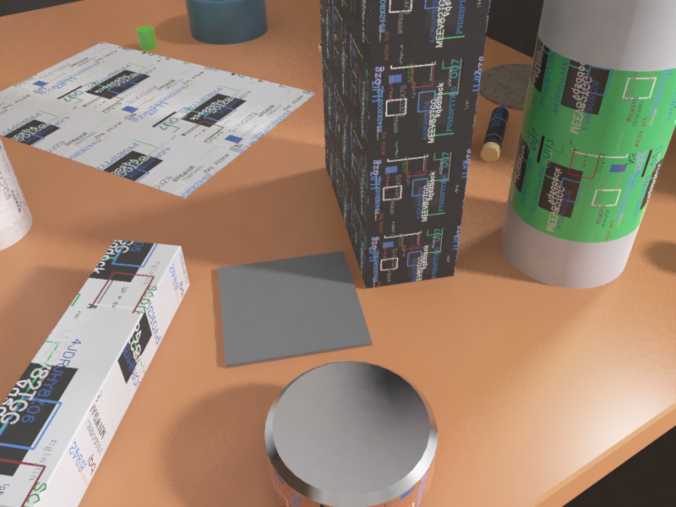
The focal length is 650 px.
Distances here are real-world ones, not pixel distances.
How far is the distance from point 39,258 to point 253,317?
0.17m

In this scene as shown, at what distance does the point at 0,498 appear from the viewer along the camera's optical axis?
0.29 m

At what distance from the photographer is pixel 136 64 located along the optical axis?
72.8 centimetres

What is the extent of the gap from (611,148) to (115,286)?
302 mm

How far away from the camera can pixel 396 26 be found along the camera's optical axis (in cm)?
32.8

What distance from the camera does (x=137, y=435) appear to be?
356 mm

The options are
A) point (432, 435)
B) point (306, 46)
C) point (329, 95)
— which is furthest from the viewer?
point (306, 46)

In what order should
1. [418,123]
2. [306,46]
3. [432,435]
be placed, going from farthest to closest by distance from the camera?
[306,46] > [418,123] > [432,435]

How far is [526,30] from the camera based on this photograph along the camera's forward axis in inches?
28.25

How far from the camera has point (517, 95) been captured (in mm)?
646

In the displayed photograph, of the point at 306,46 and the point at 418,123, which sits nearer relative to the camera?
the point at 418,123

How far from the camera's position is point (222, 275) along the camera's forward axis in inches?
17.75

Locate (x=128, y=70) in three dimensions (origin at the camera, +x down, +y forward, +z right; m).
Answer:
(-0.201, 0.716, -0.231)

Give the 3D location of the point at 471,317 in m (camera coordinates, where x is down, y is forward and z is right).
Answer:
(0.041, 0.420, 0.086)

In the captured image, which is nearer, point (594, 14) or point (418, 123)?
point (594, 14)

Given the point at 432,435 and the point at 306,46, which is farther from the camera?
the point at 306,46

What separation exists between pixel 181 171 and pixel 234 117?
102 mm

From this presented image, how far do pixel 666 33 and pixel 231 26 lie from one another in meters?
0.54

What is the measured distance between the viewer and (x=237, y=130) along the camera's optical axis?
2.003ft

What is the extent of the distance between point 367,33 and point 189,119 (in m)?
0.34

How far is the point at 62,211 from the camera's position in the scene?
20.34 inches

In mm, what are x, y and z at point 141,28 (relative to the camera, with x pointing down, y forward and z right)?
(-261, 754, -228)

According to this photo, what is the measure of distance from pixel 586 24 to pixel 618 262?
0.553 ft
